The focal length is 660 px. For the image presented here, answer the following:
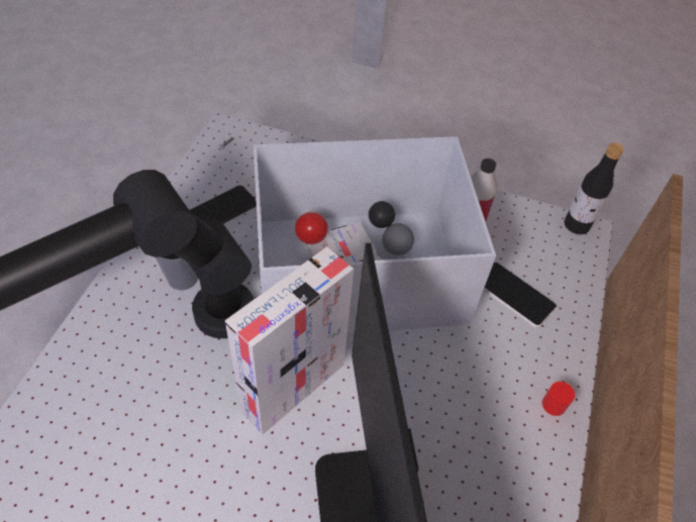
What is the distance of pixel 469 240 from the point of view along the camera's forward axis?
125.3cm

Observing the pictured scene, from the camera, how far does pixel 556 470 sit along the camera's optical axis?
3.699 ft

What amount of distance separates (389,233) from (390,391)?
1.967 feet

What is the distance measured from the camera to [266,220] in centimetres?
142.6

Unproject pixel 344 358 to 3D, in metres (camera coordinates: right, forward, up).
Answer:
(-0.006, 1.237, -0.184)

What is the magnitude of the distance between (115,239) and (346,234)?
553mm

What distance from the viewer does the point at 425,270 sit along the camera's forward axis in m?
1.14

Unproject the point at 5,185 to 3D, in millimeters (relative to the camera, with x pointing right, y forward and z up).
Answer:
(-1186, 2298, 262)

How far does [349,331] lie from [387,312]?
9.0 cm

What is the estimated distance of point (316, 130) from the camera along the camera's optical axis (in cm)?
256.0

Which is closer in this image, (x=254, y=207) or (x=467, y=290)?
(x=467, y=290)

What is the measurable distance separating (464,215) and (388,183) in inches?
7.49

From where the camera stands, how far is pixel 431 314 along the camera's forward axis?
49.31 inches

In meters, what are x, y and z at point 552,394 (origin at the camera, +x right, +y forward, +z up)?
(0.360, 1.160, -0.235)

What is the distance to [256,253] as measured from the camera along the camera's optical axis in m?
1.38

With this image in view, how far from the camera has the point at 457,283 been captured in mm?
1178

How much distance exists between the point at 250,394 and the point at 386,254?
1.556ft

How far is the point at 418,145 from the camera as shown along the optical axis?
1.31 m

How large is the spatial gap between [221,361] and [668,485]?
29.91 inches
